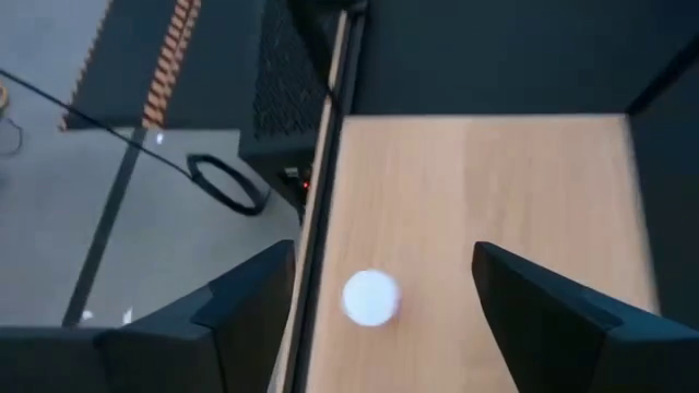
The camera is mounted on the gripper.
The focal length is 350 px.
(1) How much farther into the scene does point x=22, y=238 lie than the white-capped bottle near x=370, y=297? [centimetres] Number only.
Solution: 129.7
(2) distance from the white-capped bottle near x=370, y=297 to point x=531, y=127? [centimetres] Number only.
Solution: 17.2
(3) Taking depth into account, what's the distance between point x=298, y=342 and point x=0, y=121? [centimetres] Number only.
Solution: 232.6
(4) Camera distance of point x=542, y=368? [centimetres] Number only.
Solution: 7.4
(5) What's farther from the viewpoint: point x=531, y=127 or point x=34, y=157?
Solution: point x=34, y=157
